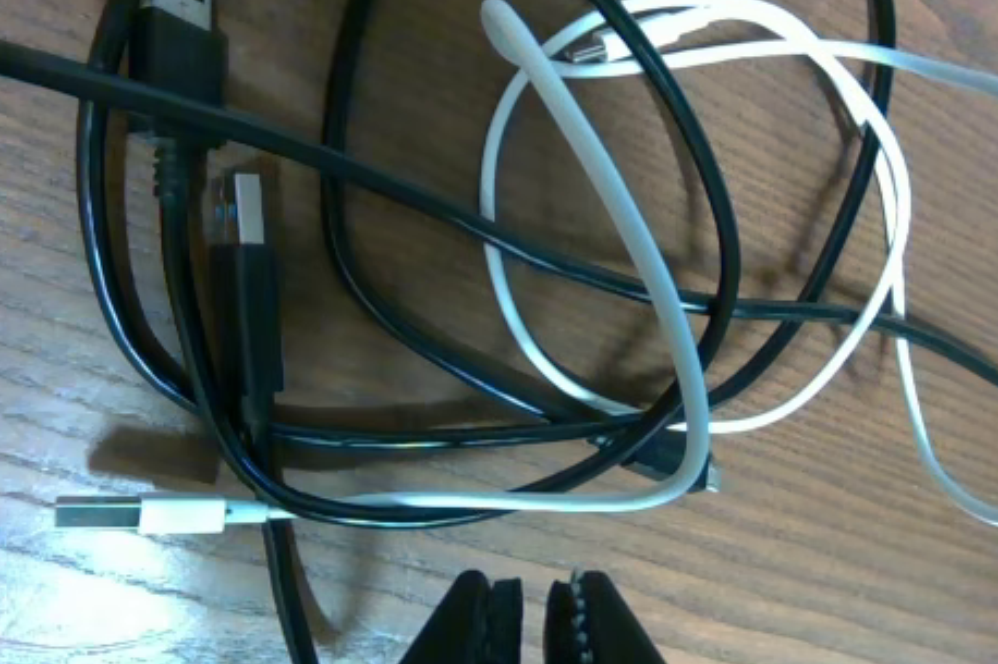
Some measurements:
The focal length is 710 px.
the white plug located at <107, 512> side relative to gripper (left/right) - left
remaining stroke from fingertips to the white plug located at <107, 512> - 3 cm
